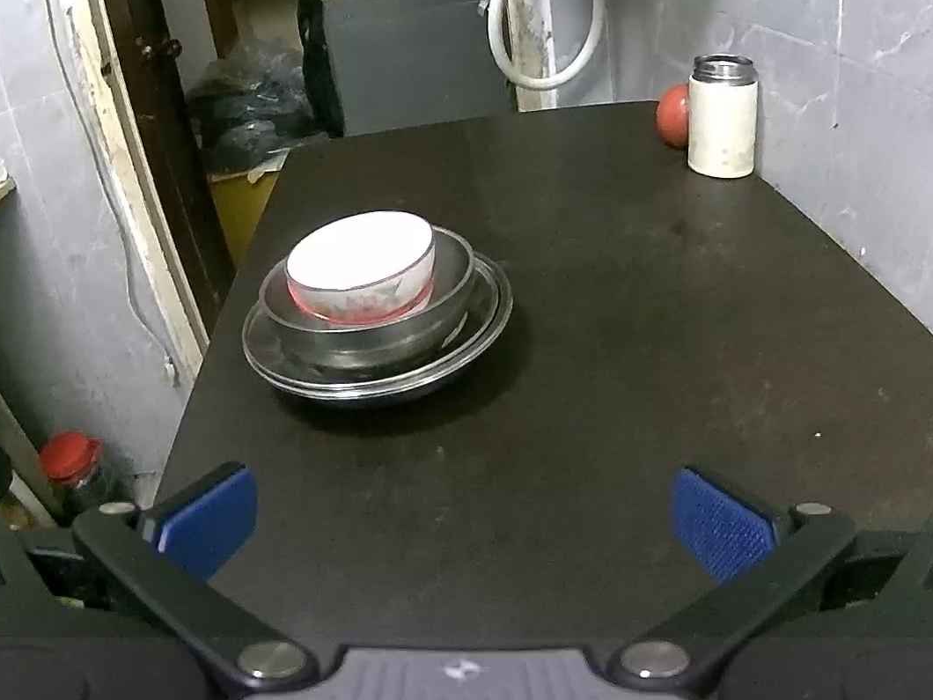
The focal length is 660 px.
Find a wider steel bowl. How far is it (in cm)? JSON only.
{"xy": [316, 342], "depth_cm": 34.4}
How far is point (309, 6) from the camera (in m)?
1.773
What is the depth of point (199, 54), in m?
2.008
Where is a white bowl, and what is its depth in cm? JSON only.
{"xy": [365, 267], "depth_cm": 35.7}
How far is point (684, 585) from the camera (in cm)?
24.9
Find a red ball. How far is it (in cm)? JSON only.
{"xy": [673, 128], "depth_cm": 63.3}
